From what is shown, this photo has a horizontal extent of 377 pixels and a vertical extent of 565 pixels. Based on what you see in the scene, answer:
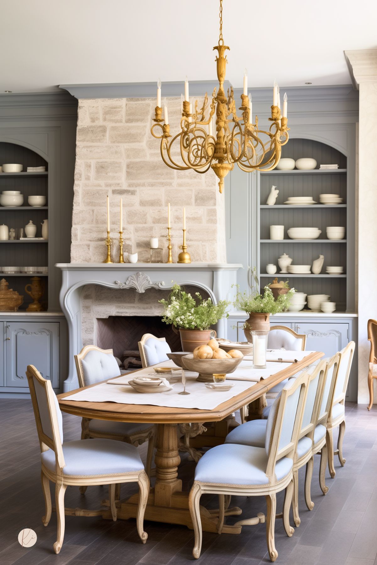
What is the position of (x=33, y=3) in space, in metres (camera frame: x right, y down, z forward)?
(-1.11, -1.99, 4.24)

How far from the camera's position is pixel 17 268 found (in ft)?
21.8

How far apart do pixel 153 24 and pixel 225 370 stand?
2915mm

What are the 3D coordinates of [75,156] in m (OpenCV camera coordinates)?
(-1.19, -1.33, 6.30)

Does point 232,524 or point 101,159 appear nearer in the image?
point 232,524

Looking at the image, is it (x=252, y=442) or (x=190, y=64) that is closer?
(x=252, y=442)

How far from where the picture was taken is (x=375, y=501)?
10.7 feet

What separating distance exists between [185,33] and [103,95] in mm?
1527

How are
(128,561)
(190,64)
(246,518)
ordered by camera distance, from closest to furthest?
(128,561) < (246,518) < (190,64)

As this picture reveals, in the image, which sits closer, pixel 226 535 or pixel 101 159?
pixel 226 535

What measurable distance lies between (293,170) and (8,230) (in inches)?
129

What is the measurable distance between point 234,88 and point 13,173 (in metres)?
2.57

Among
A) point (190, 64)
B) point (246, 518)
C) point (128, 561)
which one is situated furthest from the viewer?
point (190, 64)

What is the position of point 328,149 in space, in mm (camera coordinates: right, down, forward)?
(1536, -1463, 6551)

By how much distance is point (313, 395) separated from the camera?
9.59 feet

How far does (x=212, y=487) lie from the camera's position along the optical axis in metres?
2.47

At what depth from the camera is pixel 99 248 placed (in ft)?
19.6

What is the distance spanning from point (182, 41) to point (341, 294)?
315 centimetres

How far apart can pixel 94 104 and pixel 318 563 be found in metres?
4.85

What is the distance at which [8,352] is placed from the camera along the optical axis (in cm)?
617

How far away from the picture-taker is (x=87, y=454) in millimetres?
2656

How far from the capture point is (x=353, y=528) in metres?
2.88

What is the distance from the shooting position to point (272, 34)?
187 inches
